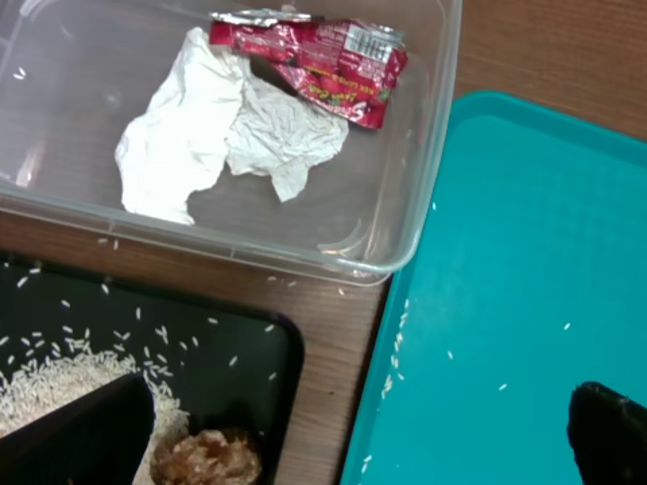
(1) How far back from the lens is the point at (49,315)? Use a full sentence.
Solution: The point at (49,315) sits 30.9 centimeters from the camera.
(2) How much is the distance from the point at (101,189) to the point at (515,274)? Reply in plain English.
Solution: Straight-line distance, the point at (101,189) to the point at (515,274): 31.2 centimeters.
(3) Guess how far the point at (183,464) is from the lens. Use a full sentence.
Solution: From where the picture was taken, the point at (183,464) is about 28.1 centimeters away.
(4) If you measured straight from the point at (481,419) to the point at (85,220) with a ruler, what would you get? Use a full sentence.
Solution: As the crow flies, the point at (481,419) to the point at (85,220) is 31.8 centimeters.
(5) How long would a straight line from the point at (545,380) to the point at (183,464) be? Use a full sentence.
Solution: The point at (545,380) and the point at (183,464) are 26.3 centimeters apart.
(6) Could you estimate how far the point at (85,220) is from the camera? Use a full sentence.
Solution: Relative to the camera, the point at (85,220) sits at a depth of 31.6 centimeters.
